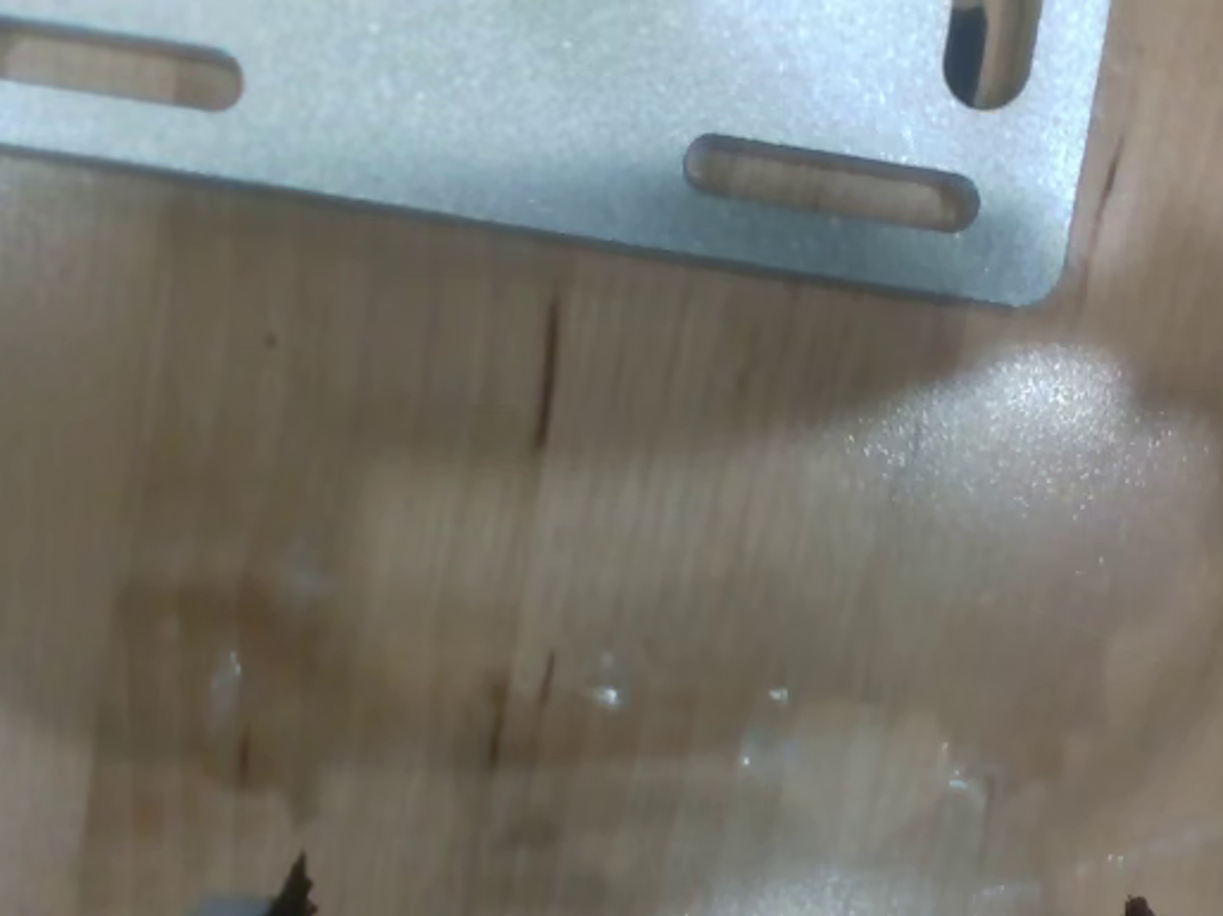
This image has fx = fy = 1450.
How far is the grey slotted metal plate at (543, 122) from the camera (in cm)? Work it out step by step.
Physical size: about 10.8 cm
Opposite edges: (44, 151), (1083, 151)
Apparent size = 1083 - 44 = 1039 px
Depth = focal length * physical size / apparent size = 1450 * 10.8 / 1039 = 15.1 cm
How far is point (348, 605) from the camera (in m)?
0.163
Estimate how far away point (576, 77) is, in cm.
15.2
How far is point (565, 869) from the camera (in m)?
0.170
